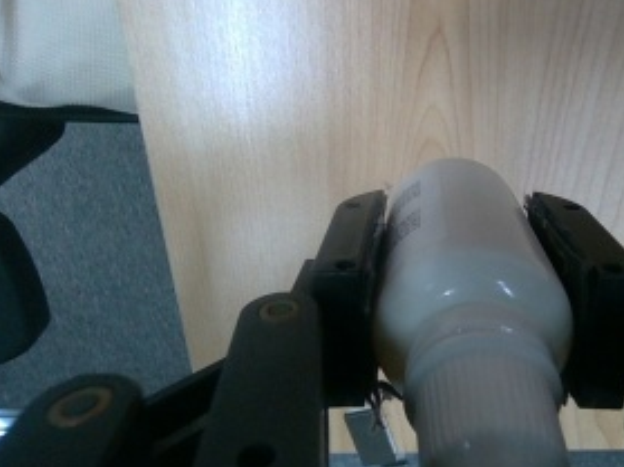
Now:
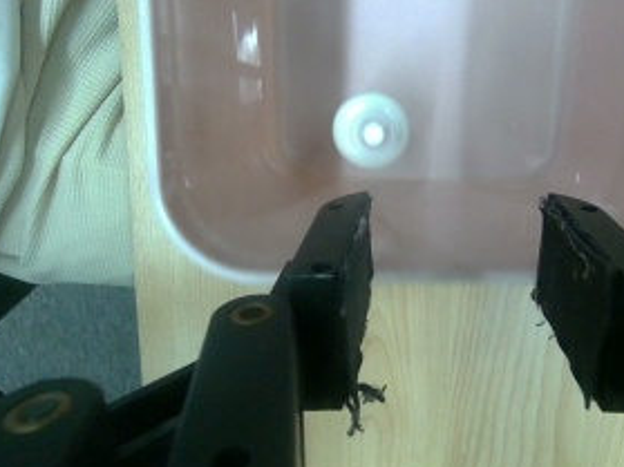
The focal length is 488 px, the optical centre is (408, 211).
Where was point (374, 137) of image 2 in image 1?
out of view
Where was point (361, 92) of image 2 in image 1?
out of view
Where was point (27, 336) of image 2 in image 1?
[72, 219]
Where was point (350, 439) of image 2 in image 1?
hidden
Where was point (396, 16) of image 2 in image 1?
out of view
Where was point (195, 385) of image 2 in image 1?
on the gripper
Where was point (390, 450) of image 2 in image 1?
hidden
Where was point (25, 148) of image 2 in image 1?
out of view
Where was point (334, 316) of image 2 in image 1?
on the gripper
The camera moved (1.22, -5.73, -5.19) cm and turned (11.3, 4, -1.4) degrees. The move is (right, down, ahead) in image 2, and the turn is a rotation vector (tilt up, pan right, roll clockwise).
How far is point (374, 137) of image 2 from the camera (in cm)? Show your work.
Same point in image 1: out of view, so can't triangulate
Depth by eye ≈ 23.9 cm
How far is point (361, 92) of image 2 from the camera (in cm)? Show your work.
Same point in image 1: out of view, so can't triangulate
Depth by eye ≈ 23.3 cm
